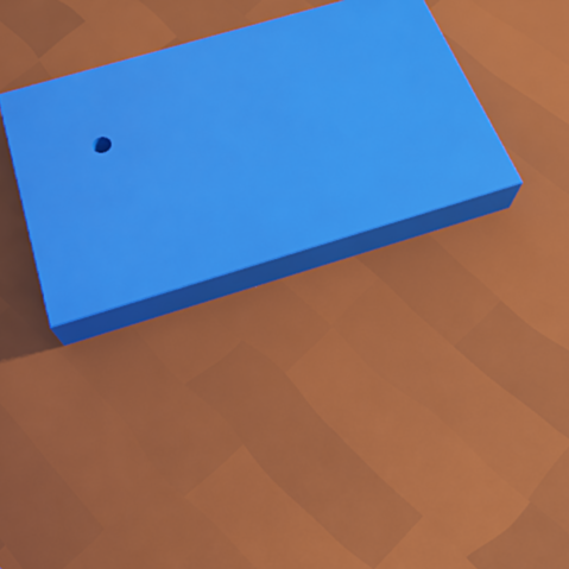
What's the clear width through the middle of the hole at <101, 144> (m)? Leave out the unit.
0.007
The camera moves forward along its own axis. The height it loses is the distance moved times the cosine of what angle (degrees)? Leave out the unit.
24
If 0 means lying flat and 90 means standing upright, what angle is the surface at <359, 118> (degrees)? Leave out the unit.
0
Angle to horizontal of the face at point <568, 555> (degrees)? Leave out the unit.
0
